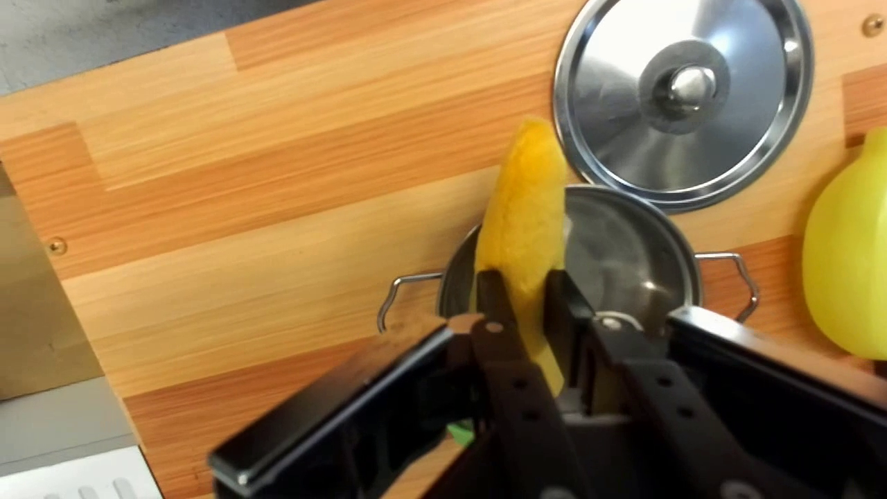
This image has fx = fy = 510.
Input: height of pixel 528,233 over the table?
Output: It's 5.4 centimeters up.
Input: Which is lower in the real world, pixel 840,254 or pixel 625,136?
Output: It's pixel 625,136.
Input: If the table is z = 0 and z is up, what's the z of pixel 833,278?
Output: It's 2.1 centimeters up.
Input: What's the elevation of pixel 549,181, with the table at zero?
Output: Its height is 4.8 centimeters.
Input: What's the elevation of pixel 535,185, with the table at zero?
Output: Its height is 4.9 centimeters.
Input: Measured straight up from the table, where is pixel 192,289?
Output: It's 0.0 centimeters up.
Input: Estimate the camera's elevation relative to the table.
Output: It's 21.1 centimeters up.
